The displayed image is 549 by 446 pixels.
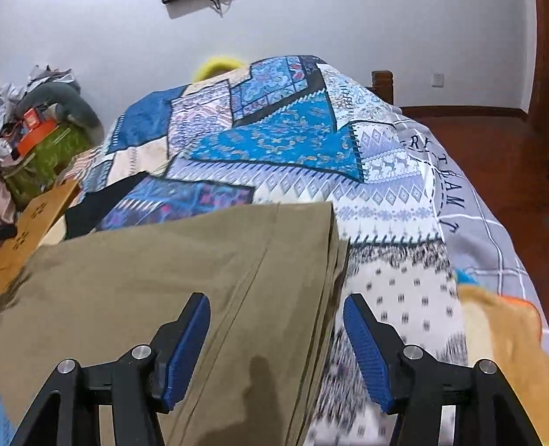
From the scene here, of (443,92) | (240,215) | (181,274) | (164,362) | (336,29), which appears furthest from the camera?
(443,92)

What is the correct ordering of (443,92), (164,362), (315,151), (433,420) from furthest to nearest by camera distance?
1. (443,92)
2. (315,151)
3. (164,362)
4. (433,420)

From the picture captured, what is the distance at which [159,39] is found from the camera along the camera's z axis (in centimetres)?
112.9

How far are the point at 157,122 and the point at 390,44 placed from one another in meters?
1.311

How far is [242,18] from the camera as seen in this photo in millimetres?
1092

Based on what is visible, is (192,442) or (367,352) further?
(192,442)

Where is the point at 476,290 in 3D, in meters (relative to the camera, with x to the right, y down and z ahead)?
(0.187, 0.060, 0.194)

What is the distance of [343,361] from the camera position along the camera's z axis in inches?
8.07

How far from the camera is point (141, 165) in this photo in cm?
60.4

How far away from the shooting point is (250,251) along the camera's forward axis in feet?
0.855

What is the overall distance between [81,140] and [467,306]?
1.974 metres

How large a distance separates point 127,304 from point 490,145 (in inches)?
71.57

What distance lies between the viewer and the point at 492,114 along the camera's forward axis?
4.550 ft

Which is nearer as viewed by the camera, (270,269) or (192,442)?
(192,442)

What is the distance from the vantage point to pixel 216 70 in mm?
1278

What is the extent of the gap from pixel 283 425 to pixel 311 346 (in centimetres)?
6.7

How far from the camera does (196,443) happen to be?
0.122m

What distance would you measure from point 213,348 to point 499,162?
1633 mm

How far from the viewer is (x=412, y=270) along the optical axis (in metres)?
0.237

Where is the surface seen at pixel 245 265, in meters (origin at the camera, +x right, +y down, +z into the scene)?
(-0.026, 0.039, 0.245)

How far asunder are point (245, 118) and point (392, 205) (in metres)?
0.408

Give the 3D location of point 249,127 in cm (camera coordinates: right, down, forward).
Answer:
(-4.2, -16.0, 43.3)

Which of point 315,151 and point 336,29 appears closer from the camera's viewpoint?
point 315,151
